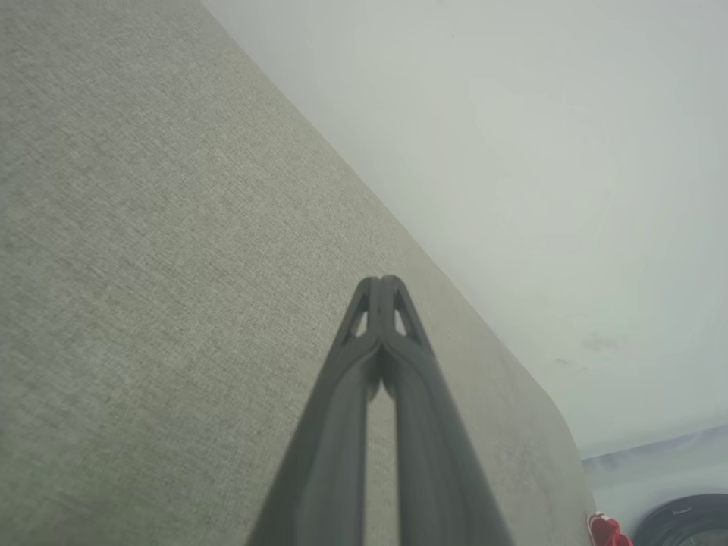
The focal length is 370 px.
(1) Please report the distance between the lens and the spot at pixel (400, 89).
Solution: I'd estimate 53.2 centimeters.
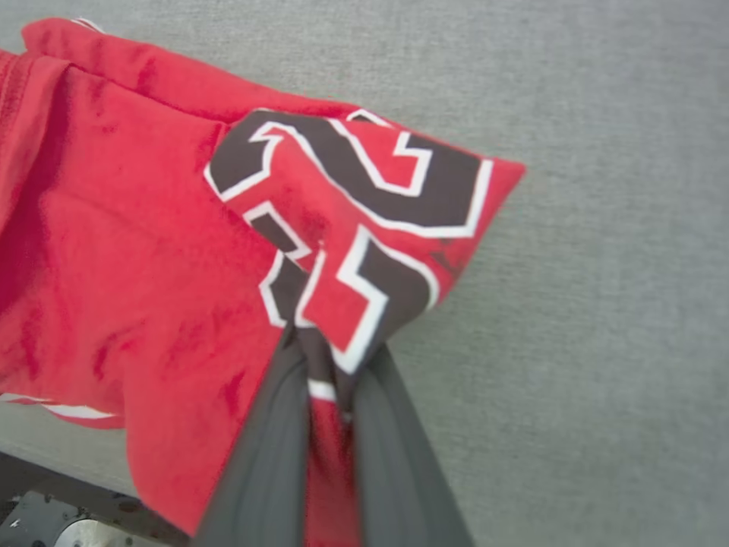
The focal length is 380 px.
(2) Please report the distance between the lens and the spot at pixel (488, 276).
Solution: I'd estimate 15.1 centimeters.
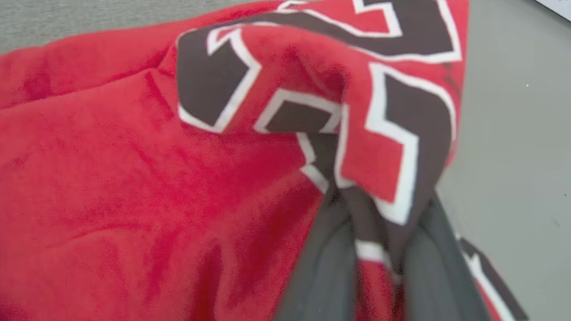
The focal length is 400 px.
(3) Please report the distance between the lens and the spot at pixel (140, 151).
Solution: I'd estimate 16.1 centimeters.
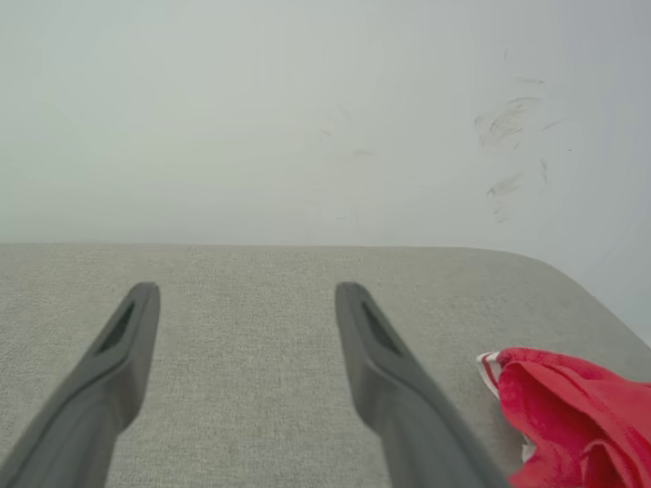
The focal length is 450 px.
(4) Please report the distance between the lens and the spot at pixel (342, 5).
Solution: I'd estimate 56.4 centimeters.
